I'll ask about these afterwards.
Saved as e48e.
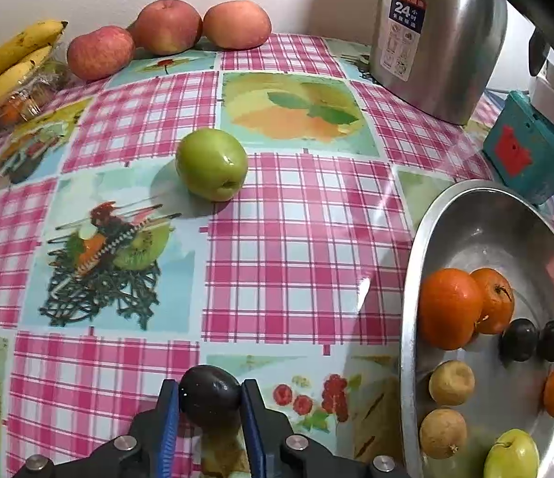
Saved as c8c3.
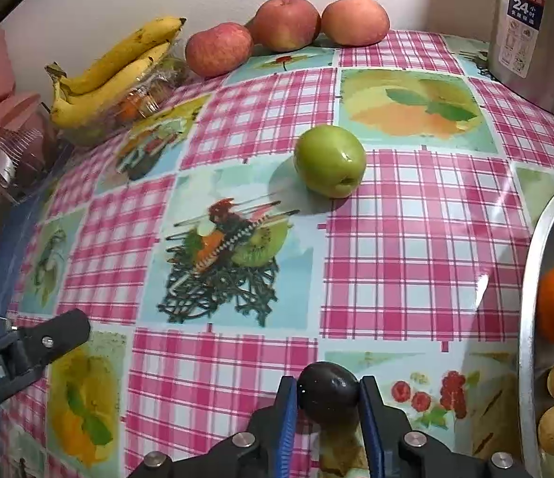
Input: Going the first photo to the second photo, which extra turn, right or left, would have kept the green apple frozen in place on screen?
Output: Right.
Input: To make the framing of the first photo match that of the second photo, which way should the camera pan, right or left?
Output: Left.
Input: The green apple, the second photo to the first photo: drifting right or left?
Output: Left.
